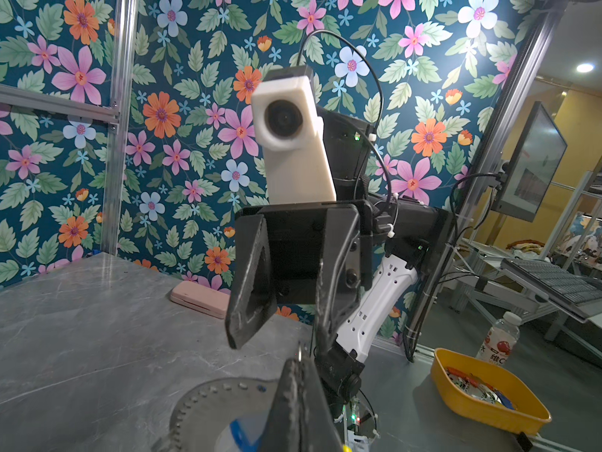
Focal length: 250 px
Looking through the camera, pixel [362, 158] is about 0.26 m away.
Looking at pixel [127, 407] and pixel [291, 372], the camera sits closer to pixel [291, 372].
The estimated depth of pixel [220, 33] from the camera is 0.68 m.
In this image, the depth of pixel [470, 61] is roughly 0.62 m.
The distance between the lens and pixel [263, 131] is 0.15 m.
